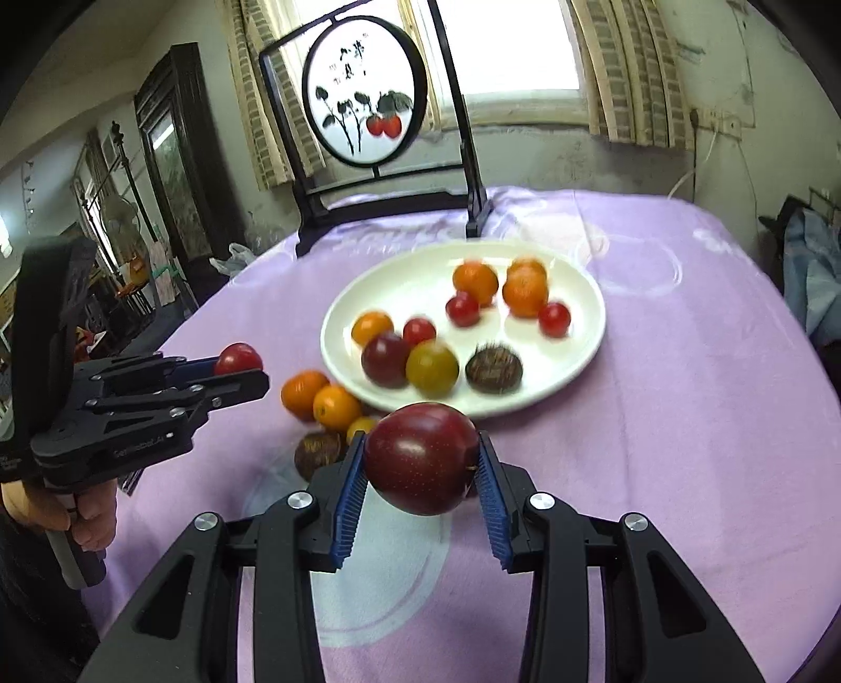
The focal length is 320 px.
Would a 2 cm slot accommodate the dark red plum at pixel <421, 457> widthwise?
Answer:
Nope
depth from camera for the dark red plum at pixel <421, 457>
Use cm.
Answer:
~9.6 cm
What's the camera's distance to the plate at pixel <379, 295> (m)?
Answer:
~0.357 m
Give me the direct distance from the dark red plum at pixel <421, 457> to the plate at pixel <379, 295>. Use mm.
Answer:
~284 mm
